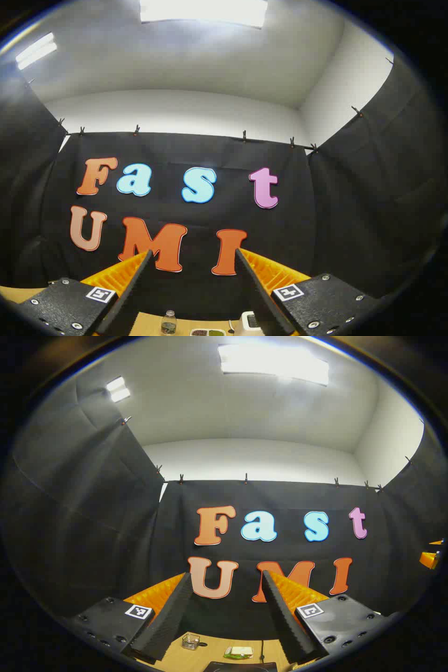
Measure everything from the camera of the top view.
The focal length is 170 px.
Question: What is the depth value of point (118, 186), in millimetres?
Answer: The camera is 783 mm from point (118, 186).

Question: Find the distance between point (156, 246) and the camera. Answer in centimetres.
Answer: That's 67.2 cm.

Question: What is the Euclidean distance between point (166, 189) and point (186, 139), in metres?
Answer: I'd say 0.372 m.

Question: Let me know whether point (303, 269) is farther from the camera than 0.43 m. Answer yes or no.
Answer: Yes

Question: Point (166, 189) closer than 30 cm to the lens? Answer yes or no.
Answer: No

